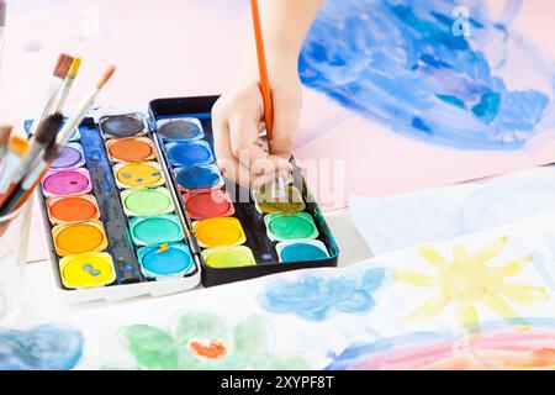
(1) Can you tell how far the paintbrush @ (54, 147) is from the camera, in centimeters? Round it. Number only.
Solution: 75
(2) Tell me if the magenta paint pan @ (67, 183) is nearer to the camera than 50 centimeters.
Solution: no
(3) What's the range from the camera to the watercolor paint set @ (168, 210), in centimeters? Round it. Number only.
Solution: 93
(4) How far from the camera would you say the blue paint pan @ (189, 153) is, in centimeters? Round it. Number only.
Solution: 97
